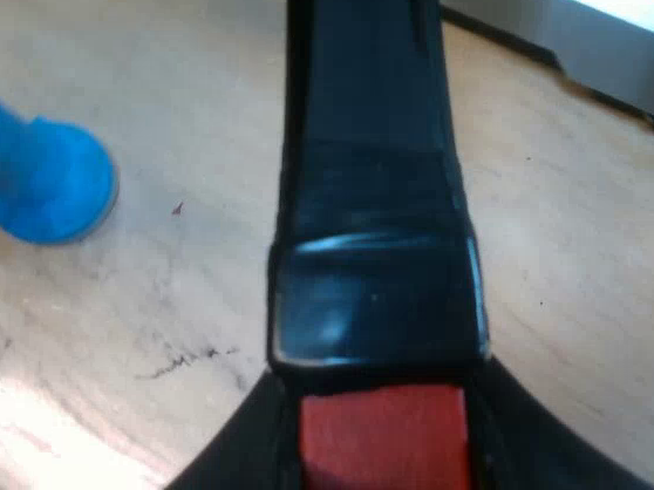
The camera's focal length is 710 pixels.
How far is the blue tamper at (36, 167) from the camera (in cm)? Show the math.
Physical size ≈ 4.7 cm
Opposite edges: (12, 234), (54, 121)
Size in the image = √((54 − 12)² + (234 − 121)²) = 121 px
Distance from the camera = focal length × physical size / size in the image = 710 × 4.7 / 121 = 27.6 cm
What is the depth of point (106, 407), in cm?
26.9
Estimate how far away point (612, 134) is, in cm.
28.8
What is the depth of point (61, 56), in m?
0.31
